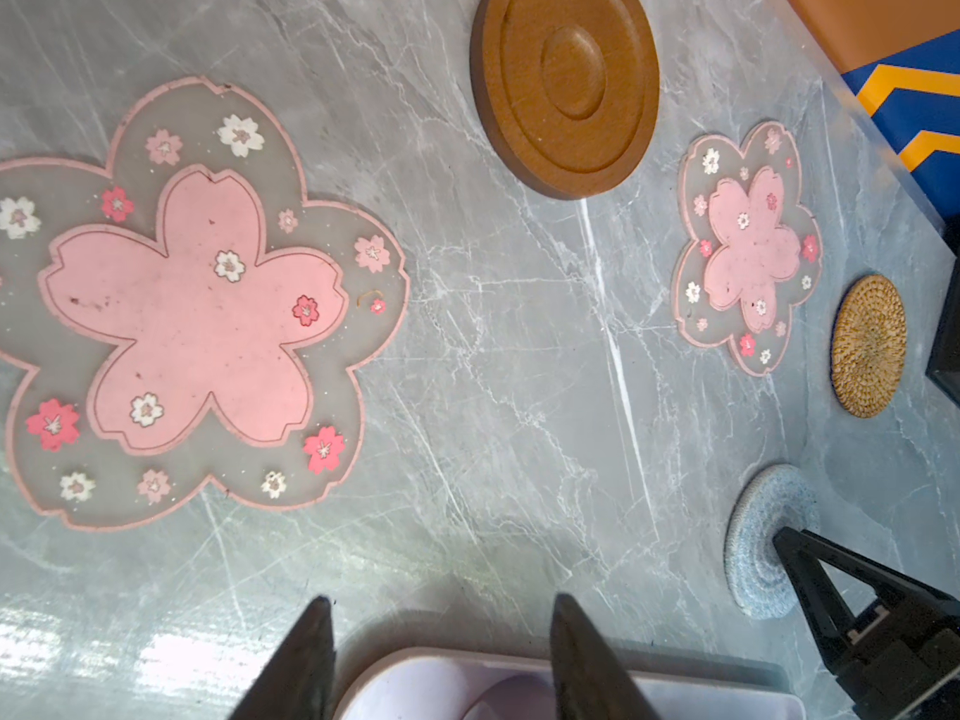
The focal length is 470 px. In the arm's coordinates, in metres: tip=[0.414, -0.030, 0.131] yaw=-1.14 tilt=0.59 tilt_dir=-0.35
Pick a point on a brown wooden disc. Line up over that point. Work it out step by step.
Brown wooden disc: pixel (560, 46)
Where the gripper would land: (317, 468)
Offset right in the image ≈ 0.118 m
Offset up in the image ≈ 0.182 m
Image right, in the arm's axes = (cos(yaw), sin(yaw)) = (cos(-1.14), sin(-1.14)) = (0.418, -0.909)
Image up, in the arm's axes = (-sin(yaw), cos(yaw)) = (0.909, 0.418)
Move = offset right × image right + offset up × image up = 0.118 × (0.418, -0.909) + 0.182 × (0.909, 0.418) = (0.215, -0.031) m
New position = tip + move = (0.414, -0.030) + (0.215, -0.031) = (0.629, -0.061) m
Distance to move = √(0.215² + (-0.031)²) = 0.217 m
Lined up before moving (within 0.02 m)? 0.217 ≥ 0.02, so no
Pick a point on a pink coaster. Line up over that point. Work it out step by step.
Pink coaster: pixel (189, 301)
Where the gripper would land: (317, 468)
Offset right in the image ≈ -0.046 m
Offset up in the image ≈ 0.064 m
Image right, in the arm's axes = (cos(yaw), sin(yaw)) = (cos(-1.14), sin(-1.14)) = (0.418, -0.909)
Image up, in the arm's axes = (-sin(yaw), cos(yaw)) = (0.909, 0.418)
Move = offset right × image right + offset up × image up = -0.046 × (0.418, -0.909) + 0.064 × (0.909, 0.418) = (0.039, 0.069) m
New position = tip + move = (0.414, -0.030) + (0.039, 0.069) = (0.453, 0.039) m
Distance to move = √(0.039² + 0.069²) = 0.079 m
Lined up before moving (within 0.02 m)? 0.079 ≥ 0.02, so no
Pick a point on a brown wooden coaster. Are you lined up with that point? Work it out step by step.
Brown wooden coaster: pixel (870, 318)
Where the gripper would land: (317, 468)
Offset right in the image ≈ 0.431 m
Offset up in the image ≈ 0.061 m
Image right, in the arm's axes = (cos(yaw), sin(yaw)) = (cos(-1.14), sin(-1.14)) = (0.418, -0.909)
Image up, in the arm's axes = (-sin(yaw), cos(yaw)) = (0.909, 0.418)
Move = offset right × image right + offset up × image up = 0.431 × (0.418, -0.909) + 0.061 × (0.909, 0.418) = (0.236, -0.366) m
New position = tip + move = (0.414, -0.030) + (0.236, -0.366) = (0.650, -0.396) m
Distance to move = √(0.236² + (-0.366)²) = 0.435 m
Lined up (within 0.02 m)? 0.435 ≥ 0.02, so no
